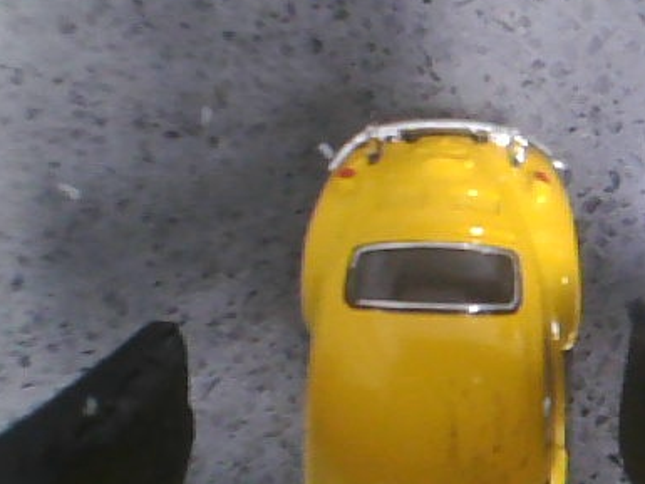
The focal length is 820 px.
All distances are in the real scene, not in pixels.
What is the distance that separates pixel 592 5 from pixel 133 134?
87mm

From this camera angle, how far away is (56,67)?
15.9 centimetres

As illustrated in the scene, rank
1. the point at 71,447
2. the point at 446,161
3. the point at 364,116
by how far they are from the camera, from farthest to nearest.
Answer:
the point at 364,116 → the point at 446,161 → the point at 71,447

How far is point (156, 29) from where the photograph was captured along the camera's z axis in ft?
0.505

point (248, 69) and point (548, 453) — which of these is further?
point (248, 69)

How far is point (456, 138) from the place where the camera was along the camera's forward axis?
0.134 m

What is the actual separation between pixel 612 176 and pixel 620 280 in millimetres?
18

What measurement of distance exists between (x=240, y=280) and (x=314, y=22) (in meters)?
0.050

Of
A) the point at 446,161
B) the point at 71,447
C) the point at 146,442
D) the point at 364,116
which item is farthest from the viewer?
the point at 364,116

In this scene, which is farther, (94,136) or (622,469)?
(94,136)

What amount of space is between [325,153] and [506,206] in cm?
4.2

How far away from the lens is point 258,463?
16.2 centimetres

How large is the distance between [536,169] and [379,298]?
0.034 metres

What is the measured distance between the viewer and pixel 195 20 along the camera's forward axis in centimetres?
15.2

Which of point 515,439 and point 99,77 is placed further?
point 99,77

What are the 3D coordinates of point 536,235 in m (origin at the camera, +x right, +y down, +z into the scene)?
(0.032, -0.001, 0.120)

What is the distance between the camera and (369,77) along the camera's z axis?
0.147 meters

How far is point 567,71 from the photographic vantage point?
14.0 centimetres

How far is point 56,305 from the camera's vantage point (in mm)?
166

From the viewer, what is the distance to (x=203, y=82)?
0.154m

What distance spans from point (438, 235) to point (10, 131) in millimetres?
90

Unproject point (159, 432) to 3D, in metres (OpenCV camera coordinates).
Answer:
(-0.020, 0.024, 0.109)

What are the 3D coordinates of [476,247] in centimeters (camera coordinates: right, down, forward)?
(2.2, 0.1, 11.6)
